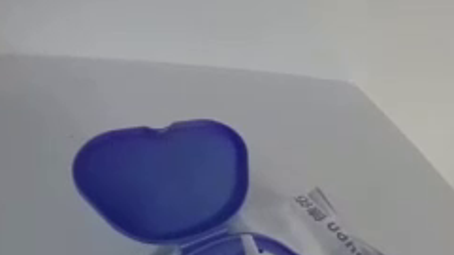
In the real world, how long is the blue lid located at (168, 186)? (in mm)
99
From this vantage point, how far off is the blue lid located at (168, 186)? (in mm)
157
